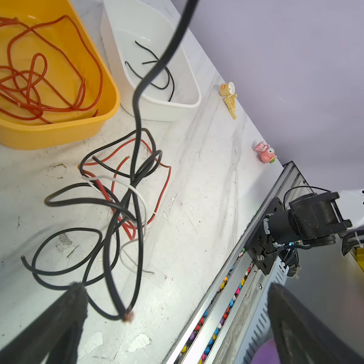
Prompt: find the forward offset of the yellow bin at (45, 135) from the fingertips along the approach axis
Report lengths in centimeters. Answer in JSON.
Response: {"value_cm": 17.3}

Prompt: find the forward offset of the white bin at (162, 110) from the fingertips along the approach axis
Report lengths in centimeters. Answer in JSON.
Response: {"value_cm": 31.6}

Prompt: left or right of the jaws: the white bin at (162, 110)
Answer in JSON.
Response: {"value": "left"}

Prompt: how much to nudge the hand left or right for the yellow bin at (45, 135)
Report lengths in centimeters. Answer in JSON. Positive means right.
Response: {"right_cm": -15.2}

